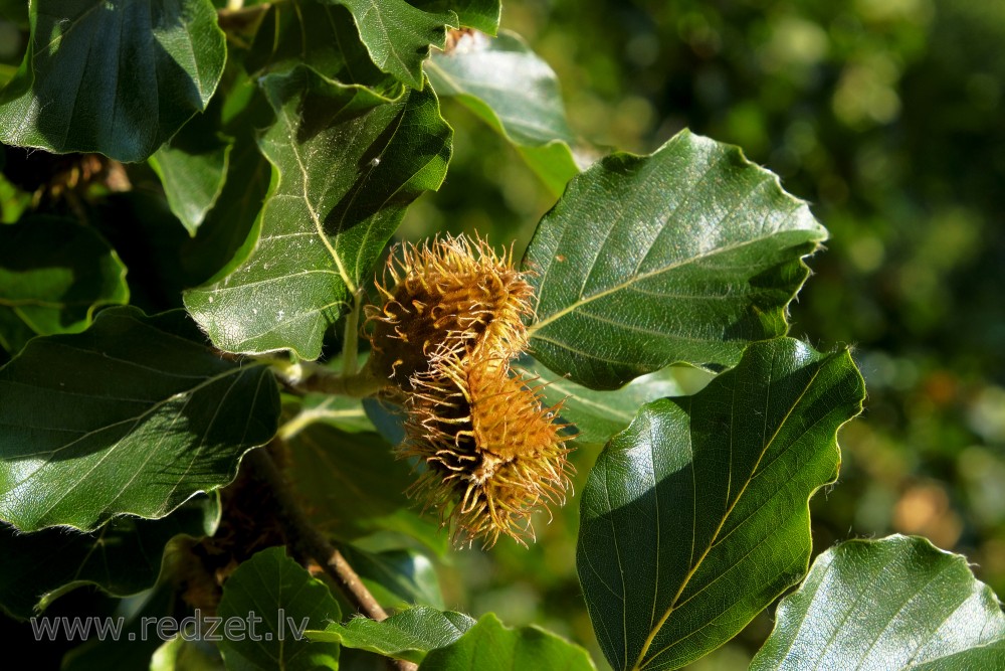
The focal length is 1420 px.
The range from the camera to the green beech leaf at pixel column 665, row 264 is 226 mm.
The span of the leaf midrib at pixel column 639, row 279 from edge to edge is 1 mm.
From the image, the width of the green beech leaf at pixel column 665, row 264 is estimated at 36 mm.
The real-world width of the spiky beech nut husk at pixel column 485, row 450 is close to 24 mm.
